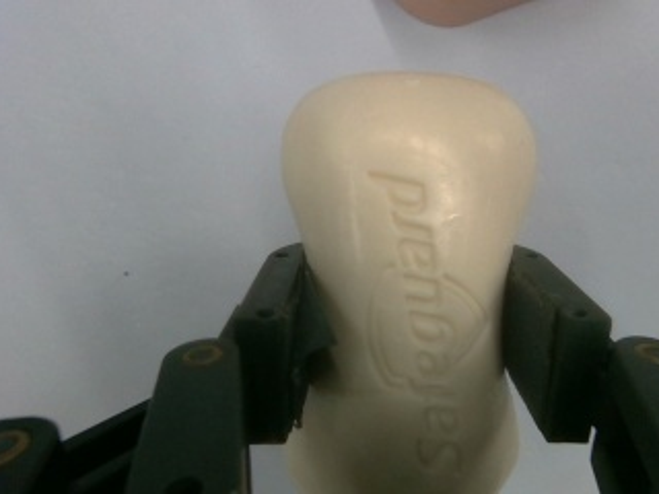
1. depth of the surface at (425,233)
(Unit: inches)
3.1
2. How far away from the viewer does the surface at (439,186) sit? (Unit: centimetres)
7.9
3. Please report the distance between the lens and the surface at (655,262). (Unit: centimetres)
15.0
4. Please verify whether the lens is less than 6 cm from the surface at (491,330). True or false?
false
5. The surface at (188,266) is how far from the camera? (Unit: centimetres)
15.2
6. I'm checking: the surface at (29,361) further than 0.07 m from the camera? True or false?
true
